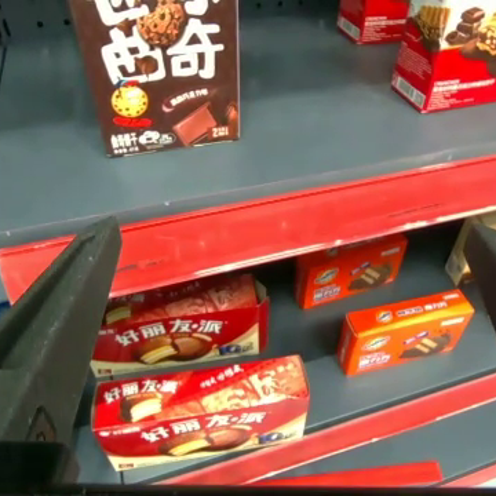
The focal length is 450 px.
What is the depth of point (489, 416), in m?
0.69
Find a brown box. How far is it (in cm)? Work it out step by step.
Location: (157, 43)
Opposite edges: (88, 78), (237, 76)
Span in the image = √((237 - 88)² + (78 - 76)²) = 149 px
Physical span ≈ 8.9 cm
Distance from the camera = focal length · physical span / span in the image = 450 · 8.9 / 149 = 26.9 cm
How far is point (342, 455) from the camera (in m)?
0.65
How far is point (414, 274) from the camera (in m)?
0.78
